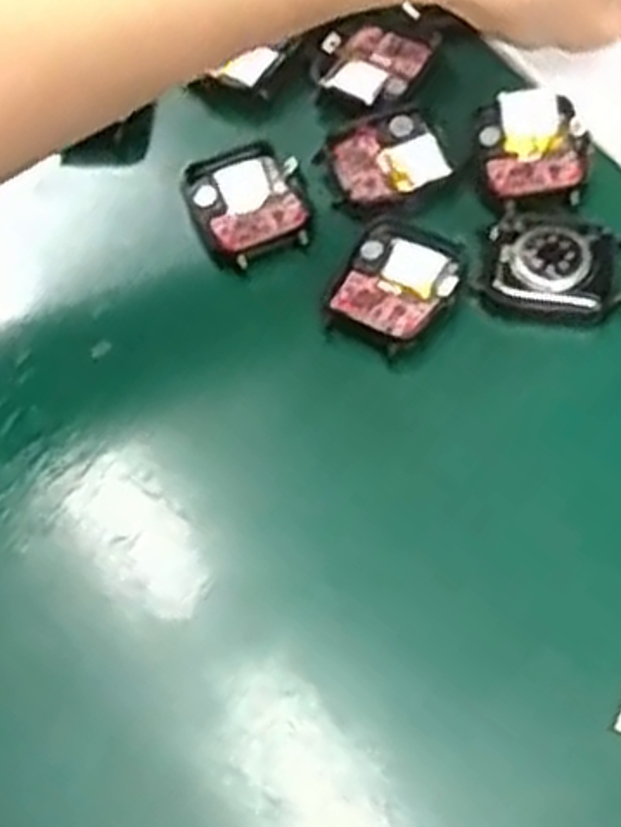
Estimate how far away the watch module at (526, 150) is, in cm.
41.5
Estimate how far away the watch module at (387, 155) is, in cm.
41.9
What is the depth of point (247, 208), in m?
0.412
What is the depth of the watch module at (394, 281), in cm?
39.4
